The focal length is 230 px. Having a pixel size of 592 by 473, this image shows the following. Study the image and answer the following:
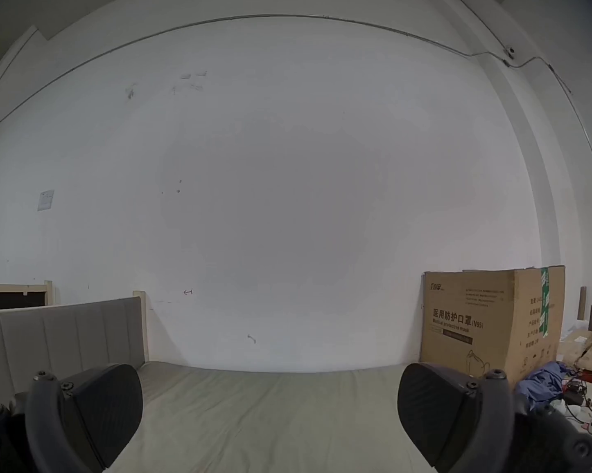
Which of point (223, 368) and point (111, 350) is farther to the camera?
point (223, 368)

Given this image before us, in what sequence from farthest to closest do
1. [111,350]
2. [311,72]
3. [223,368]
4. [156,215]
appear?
[311,72] > [156,215] > [223,368] > [111,350]

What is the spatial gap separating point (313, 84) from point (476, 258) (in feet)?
4.934

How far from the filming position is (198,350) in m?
1.014

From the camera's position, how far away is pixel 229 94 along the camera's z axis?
49.78 inches

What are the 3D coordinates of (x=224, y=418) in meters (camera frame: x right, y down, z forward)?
(-0.217, 0.590, 0.569)

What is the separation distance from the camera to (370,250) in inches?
45.51

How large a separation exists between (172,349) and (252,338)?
0.446m

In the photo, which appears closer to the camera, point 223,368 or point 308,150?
point 223,368

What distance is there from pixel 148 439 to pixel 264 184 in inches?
46.33

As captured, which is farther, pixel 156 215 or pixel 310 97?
pixel 310 97

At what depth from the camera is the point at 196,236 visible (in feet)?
3.646

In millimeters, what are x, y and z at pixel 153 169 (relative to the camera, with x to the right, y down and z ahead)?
(-821, -413, 1157)

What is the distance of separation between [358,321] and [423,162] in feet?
3.304

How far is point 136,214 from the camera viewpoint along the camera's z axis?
110.7cm

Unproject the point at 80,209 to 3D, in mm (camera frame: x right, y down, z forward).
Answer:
(-1411, -208, 1081)

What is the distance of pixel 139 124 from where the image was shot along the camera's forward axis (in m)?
1.201

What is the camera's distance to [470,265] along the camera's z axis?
118.0 centimetres

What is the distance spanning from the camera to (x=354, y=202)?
119.0cm

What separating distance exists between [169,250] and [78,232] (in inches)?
29.53

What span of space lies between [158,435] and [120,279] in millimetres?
939

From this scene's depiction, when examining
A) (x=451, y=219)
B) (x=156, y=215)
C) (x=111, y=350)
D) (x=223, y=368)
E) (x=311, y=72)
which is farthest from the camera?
(x=311, y=72)

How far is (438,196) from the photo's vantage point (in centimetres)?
123.2
